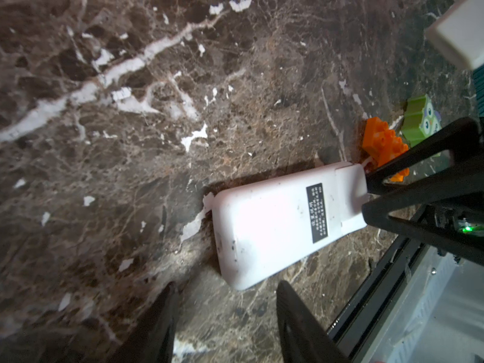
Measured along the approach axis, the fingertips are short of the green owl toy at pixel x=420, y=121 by 17.4 centimeters.
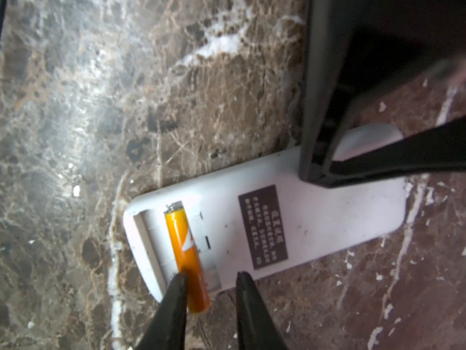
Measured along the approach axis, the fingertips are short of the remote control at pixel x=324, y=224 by 1.9 centimeters.
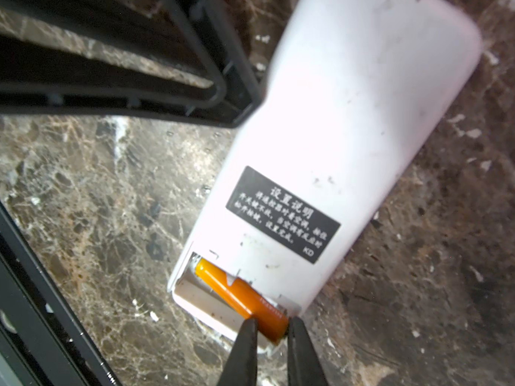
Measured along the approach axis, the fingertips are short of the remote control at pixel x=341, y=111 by 1.7 centimeters.
